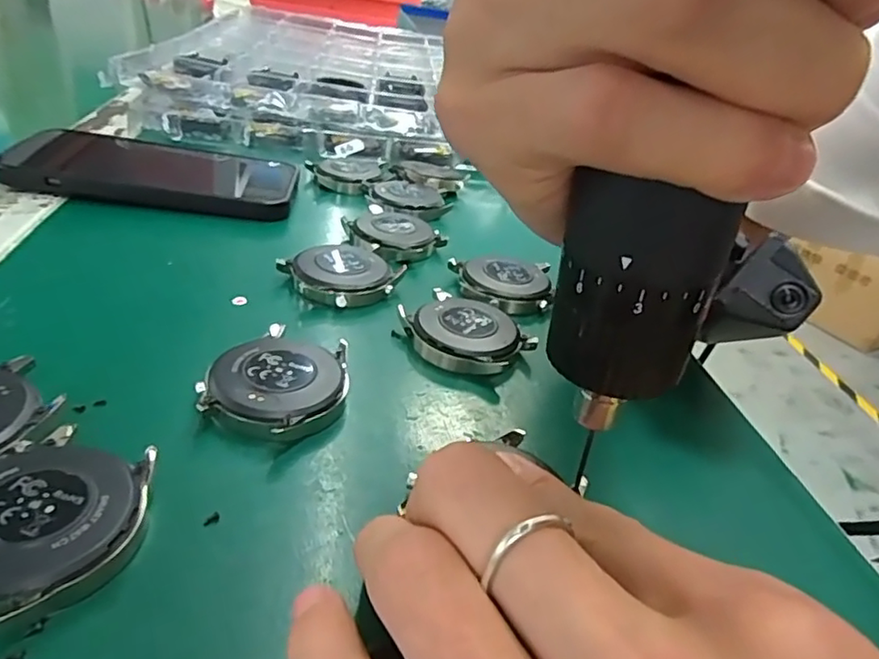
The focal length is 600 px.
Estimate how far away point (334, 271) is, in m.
0.267
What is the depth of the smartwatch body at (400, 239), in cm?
31.4
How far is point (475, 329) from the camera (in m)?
0.239
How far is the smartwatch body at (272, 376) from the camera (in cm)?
20.0
